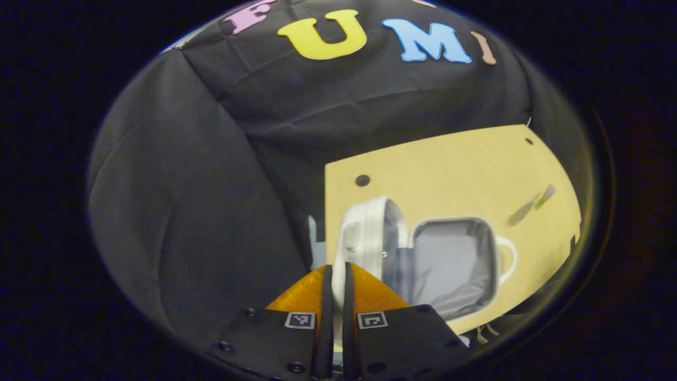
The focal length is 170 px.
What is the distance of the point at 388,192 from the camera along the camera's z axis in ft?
1.77
